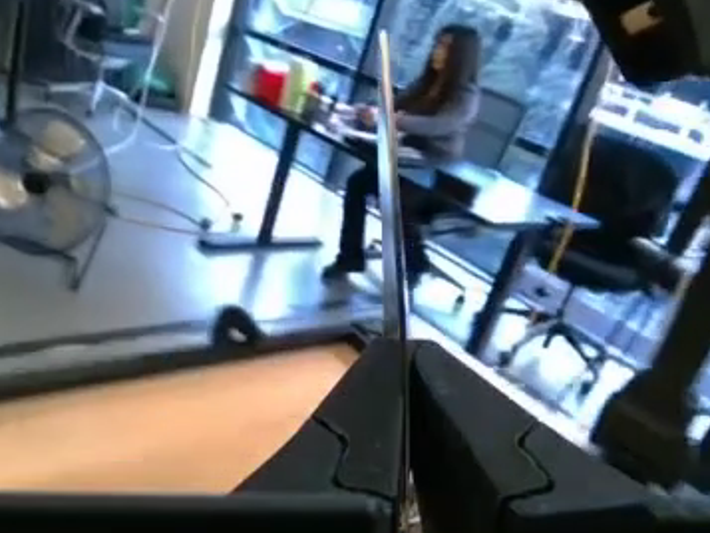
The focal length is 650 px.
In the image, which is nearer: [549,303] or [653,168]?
[653,168]

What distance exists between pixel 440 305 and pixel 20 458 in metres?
3.03

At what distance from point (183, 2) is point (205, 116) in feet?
2.90

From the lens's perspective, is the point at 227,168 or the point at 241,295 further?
the point at 227,168

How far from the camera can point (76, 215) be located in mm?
2730

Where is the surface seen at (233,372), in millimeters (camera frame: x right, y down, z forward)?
(-139, 121, 735)

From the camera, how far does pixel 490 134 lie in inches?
149.55

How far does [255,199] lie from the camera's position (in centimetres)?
418.1

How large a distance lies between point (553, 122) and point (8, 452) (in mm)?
3479

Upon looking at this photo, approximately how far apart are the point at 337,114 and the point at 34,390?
2.46 meters

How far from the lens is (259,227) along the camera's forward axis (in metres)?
3.69

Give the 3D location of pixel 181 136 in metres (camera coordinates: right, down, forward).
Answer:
(-1.356, -1.019, 4.978)

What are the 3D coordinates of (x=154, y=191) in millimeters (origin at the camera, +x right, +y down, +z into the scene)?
(-1228, -456, 3888)

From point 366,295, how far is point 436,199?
4.173 ft

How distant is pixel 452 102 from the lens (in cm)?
276.7

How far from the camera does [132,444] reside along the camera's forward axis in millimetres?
580

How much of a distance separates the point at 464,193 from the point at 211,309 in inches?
48.63

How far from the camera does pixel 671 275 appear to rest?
1.31m

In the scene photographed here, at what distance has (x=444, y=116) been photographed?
2743mm

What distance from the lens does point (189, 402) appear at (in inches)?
25.99

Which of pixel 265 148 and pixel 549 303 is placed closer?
pixel 549 303

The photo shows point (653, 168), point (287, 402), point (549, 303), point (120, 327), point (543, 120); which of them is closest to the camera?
point (287, 402)

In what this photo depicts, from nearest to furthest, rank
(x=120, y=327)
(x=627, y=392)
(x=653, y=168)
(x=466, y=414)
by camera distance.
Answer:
1. (x=466, y=414)
2. (x=627, y=392)
3. (x=120, y=327)
4. (x=653, y=168)
